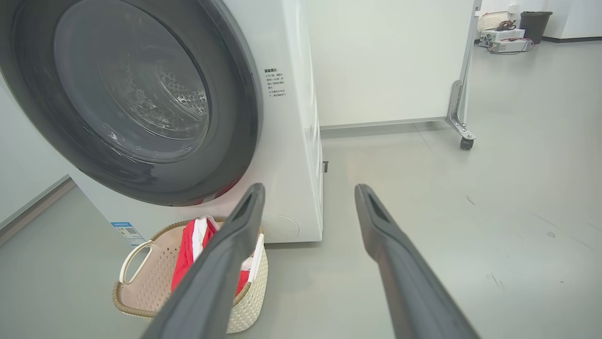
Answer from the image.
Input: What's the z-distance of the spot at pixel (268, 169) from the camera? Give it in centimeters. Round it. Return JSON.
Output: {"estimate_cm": 47}
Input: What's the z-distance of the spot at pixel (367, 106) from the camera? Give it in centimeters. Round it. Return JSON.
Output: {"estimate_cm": 96}
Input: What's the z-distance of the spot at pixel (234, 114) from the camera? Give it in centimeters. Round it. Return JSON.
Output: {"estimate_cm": 37}
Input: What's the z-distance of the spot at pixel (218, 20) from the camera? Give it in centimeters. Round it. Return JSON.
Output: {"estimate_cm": 30}
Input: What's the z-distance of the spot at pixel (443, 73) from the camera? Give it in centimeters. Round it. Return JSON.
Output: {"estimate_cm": 87}
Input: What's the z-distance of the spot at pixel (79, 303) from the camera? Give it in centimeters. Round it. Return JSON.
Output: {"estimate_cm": 59}
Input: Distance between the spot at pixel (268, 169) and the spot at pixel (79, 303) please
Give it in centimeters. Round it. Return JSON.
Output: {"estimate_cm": 64}
